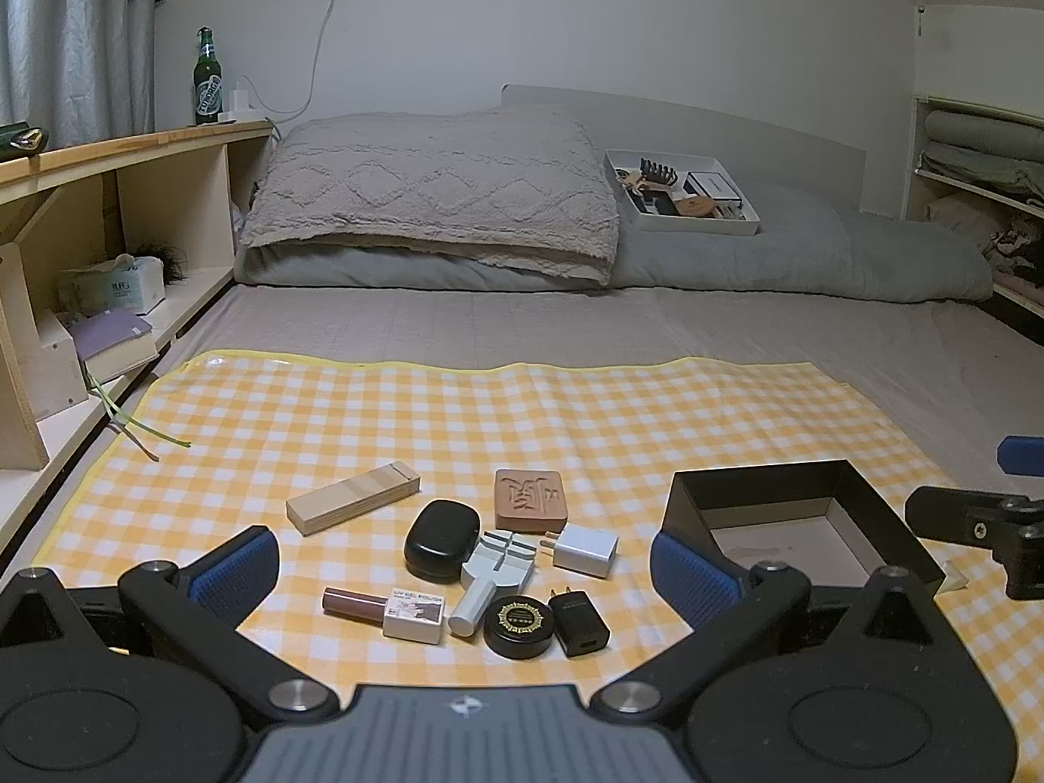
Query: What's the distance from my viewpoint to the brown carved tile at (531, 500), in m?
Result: Depth: 0.505 m.
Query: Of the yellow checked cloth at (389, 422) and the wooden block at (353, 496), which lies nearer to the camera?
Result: The wooden block, I think.
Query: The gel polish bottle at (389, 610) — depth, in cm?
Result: Roughly 36.1 cm from the viewpoint.
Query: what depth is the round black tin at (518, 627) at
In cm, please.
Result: That's 36.5 cm.
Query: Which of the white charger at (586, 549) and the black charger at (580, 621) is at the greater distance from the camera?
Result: The white charger, I'd say.
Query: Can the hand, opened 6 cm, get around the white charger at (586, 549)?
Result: yes
